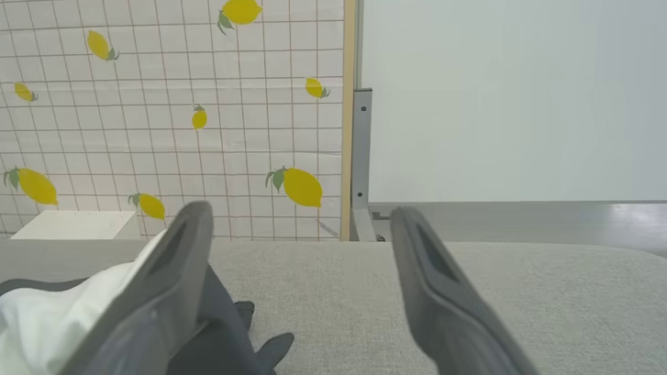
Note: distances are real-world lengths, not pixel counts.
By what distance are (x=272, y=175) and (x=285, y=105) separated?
14.4cm

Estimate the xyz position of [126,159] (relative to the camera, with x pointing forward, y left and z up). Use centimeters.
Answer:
(87.3, 42.0, 5.7)

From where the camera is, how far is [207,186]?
35.39 inches

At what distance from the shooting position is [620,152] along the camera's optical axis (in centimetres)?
106.1

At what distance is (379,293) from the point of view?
36.5 cm

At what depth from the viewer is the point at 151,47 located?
0.78m

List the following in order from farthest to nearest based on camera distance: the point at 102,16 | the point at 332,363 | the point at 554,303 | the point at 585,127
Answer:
the point at 585,127 > the point at 102,16 > the point at 554,303 > the point at 332,363

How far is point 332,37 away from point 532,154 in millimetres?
555

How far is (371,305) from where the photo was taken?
352 millimetres

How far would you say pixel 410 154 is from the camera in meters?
1.05

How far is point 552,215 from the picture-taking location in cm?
113.1

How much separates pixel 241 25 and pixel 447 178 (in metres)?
0.58

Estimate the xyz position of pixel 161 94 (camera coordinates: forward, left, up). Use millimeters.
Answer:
(820, 326, 175)

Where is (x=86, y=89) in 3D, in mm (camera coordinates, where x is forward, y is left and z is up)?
(812, 472, 188)

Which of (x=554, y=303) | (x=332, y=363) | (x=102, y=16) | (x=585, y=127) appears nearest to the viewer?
(x=332, y=363)

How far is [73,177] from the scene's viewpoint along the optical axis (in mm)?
888

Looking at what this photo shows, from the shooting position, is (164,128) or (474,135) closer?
(164,128)

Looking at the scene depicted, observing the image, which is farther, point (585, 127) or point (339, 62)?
point (585, 127)

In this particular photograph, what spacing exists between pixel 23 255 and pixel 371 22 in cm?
76.0

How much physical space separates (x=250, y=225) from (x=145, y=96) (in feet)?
1.09

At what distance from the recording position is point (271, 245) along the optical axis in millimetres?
420

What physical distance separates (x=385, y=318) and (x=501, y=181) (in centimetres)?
82.9

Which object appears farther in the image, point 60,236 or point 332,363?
point 60,236
